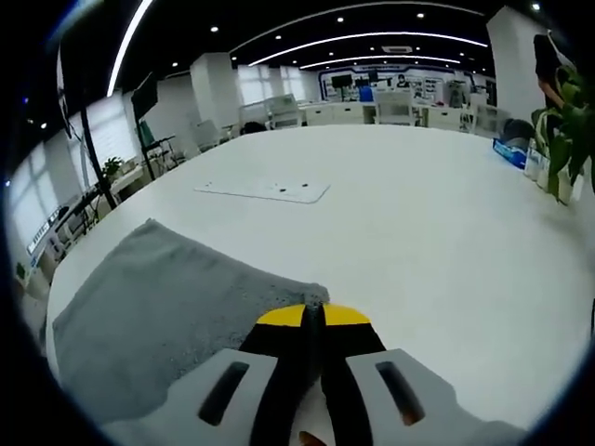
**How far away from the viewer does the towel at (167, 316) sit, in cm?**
About 11.6 cm

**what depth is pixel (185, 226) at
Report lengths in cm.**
About 26.0 cm

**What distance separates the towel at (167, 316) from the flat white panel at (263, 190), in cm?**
About 23.2 cm

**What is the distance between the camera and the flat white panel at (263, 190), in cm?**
About 30.7 cm

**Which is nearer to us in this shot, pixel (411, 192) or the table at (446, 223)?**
The table at (446, 223)

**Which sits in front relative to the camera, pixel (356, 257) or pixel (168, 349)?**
Pixel (168, 349)

